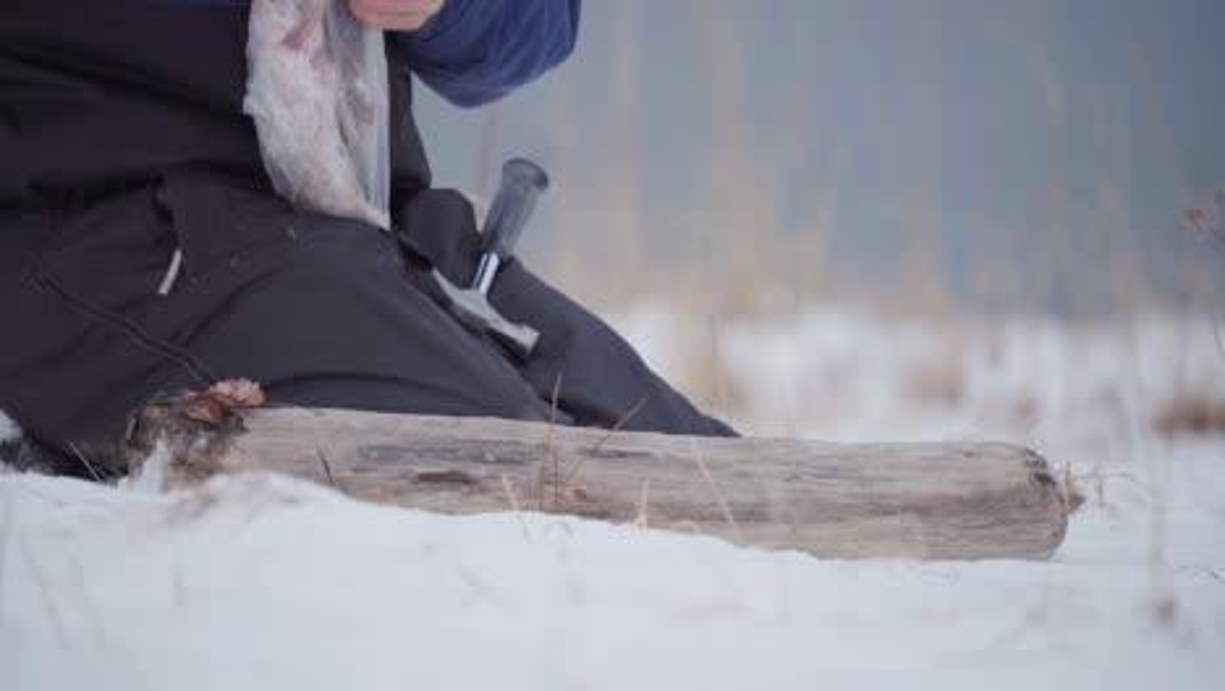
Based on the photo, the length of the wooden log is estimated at 98 cm.
